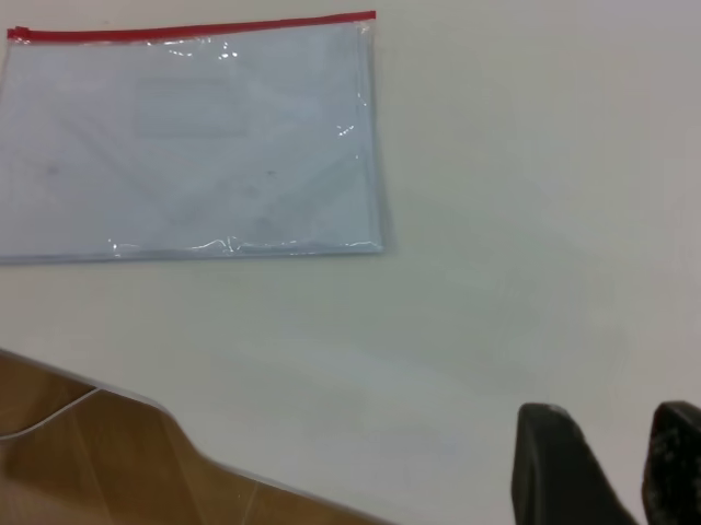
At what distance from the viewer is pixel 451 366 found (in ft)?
1.56

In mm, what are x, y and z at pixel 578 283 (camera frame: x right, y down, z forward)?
(178, 12, 510)

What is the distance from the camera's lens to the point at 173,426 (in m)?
0.46

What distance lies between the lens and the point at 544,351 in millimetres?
484

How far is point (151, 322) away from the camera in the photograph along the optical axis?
0.48 metres

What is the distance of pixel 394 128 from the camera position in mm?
569

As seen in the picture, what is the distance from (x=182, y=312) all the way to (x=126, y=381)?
0.06m

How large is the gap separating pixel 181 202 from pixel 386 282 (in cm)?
17.4

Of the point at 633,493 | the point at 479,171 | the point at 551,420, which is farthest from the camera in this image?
the point at 479,171

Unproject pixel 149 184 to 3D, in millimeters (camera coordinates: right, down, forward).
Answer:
(-156, -67, 536)

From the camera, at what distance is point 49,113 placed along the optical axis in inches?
22.13

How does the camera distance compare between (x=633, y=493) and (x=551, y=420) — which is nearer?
(x=551, y=420)

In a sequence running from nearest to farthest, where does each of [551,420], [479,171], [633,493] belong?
[551,420]
[633,493]
[479,171]

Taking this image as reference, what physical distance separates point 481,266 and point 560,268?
0.06 metres

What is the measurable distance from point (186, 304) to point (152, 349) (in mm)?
40

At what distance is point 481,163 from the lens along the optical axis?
0.56 metres

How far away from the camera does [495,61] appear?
607 millimetres

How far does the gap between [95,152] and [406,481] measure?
355mm

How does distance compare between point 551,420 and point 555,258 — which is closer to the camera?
point 551,420

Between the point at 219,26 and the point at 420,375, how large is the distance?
36.7 cm

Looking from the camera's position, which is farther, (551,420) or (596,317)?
(596,317)

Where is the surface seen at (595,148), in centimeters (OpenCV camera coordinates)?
(21.2, -10.2, 56.9)

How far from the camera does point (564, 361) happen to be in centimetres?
48.1
